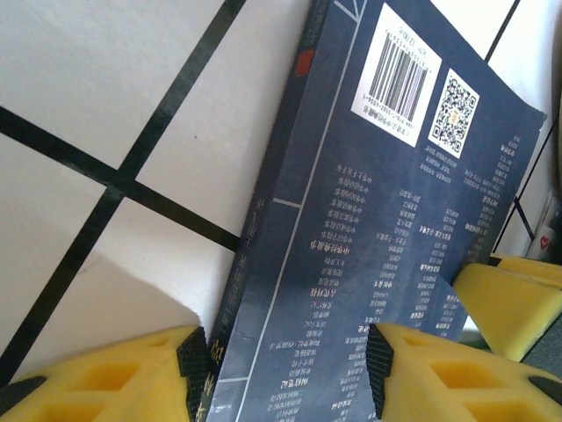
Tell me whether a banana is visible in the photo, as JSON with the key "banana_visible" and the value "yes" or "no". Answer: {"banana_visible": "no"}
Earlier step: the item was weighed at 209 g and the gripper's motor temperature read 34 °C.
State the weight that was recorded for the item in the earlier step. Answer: The item was recorded as weighing 209 g.
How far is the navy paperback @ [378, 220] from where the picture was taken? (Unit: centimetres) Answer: about 11 cm
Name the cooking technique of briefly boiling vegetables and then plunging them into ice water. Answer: Blanching
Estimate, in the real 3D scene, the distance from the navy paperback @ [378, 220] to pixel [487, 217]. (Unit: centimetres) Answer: about 8 cm
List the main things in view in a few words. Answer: Dark blue book, white tiles, yellow-and-black gripper fingers
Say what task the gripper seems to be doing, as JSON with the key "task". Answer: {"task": "reaching down to grasp an object lying on the tiles"}
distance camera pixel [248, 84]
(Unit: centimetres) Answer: about 8 cm
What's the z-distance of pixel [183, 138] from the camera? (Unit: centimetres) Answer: about 8 cm
